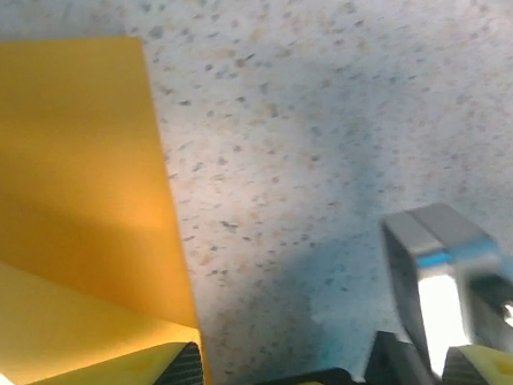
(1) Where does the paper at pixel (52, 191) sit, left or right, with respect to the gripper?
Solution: left
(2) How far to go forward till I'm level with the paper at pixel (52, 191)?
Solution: 1.2 inches
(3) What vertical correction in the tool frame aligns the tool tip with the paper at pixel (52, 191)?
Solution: 1.0 inches up
